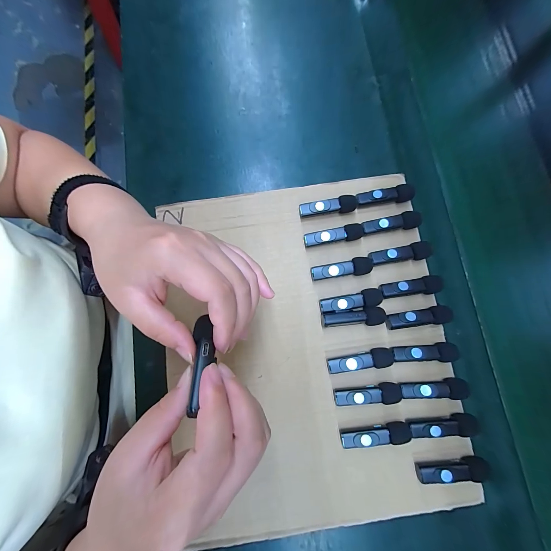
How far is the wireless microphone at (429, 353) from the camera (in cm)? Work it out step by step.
Edges: (392, 352), (459, 352)
Actual size parallel to the image plane ≈ 7.0 cm
Size in pixels = 459 − 392 = 67 px
Focal length ≈ 260 px
Depth = focal length × actual size ÷ size in pixels = 260 × 7.0 ÷ 67 = 27.2 cm
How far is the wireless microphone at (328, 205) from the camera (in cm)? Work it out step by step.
Edges: (299, 211), (357, 201)
Actual size parallel to the image plane ≈ 6.8 cm
Size in pixels = √((357 − 299)² + (211 − 201)²) = 59 px
Depth = focal length × actual size ÷ size in pixels = 260 × 6.8 ÷ 59 = 30.0 cm
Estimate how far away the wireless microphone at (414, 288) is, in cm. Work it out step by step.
Edges: (381, 292), (443, 283)
Actual size parallel to the image plane ≈ 6.8 cm
Size in pixels = √((443 − 381)² + (292 − 283)²) = 63 px
Depth = focal length × actual size ÷ size in pixels = 260 × 6.8 ÷ 63 = 28.1 cm
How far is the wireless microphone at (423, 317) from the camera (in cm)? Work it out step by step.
Edges: (385, 321), (452, 313)
Actual size parallel to the image plane ≈ 7.1 cm
Size in pixels = √((452 − 385)² + (321 − 313)²) = 67 px
Depth = focal length × actual size ÷ size in pixels = 260 × 7.1 ÷ 67 = 27.6 cm
